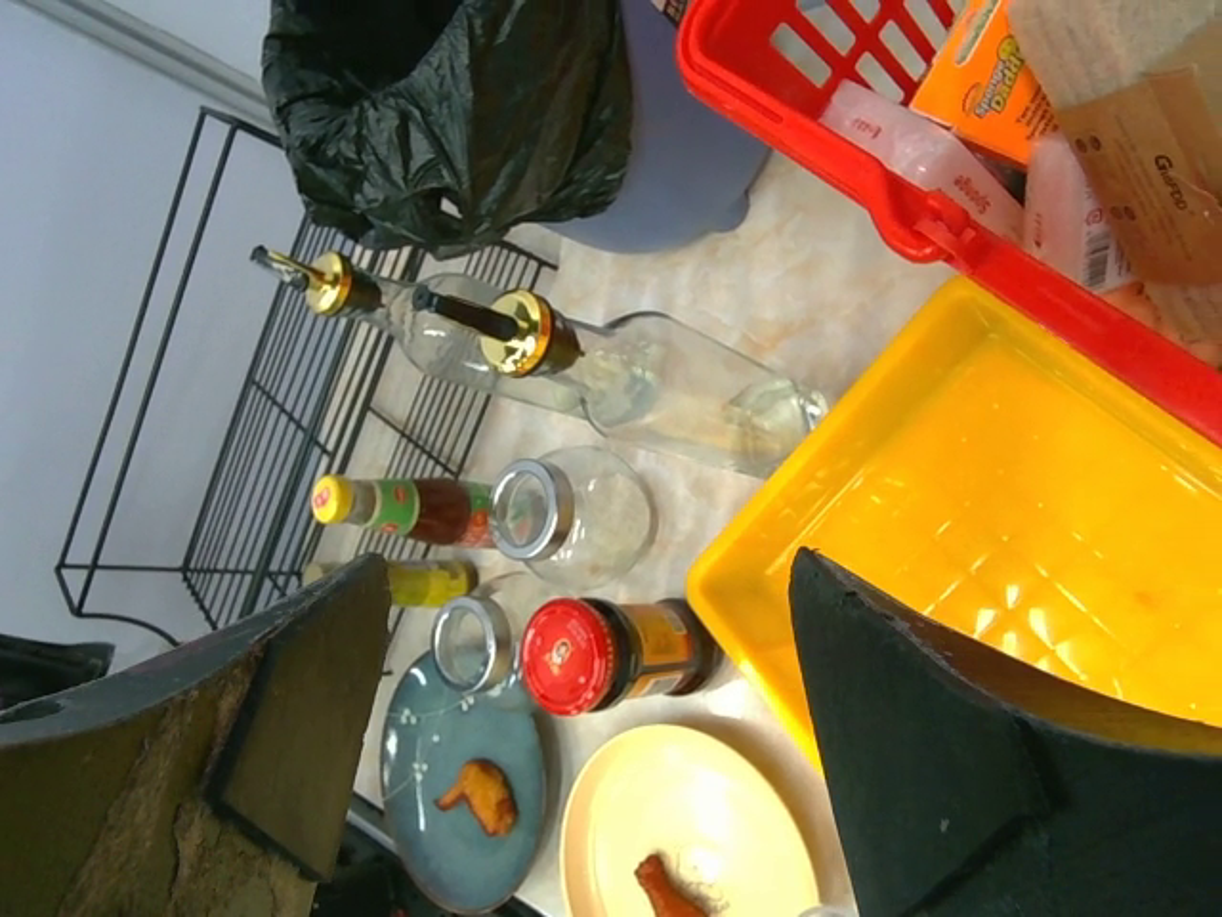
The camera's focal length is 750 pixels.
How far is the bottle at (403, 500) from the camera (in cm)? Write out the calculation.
Real size: about 3.9 cm
Endpoints: (401, 533), (405, 479)
Size in pixels = sqrt((405 - 401)^2 + (533 - 479)^2) = 54 px
Depth = focal length * real size / size in pixels = 750 * 3.9 / 54 = 54.2 cm
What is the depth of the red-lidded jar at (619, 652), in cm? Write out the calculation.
Real size: about 5.6 cm
Endpoints: (610, 603), (628, 699)
Size in pixels = sqrt((628 - 610)^2 + (699 - 603)^2) = 98 px
Depth = focal length * real size / size in pixels = 750 * 5.6 / 98 = 42.9 cm
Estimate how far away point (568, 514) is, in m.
0.492
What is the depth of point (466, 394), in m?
0.713
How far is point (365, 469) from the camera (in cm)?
80.5
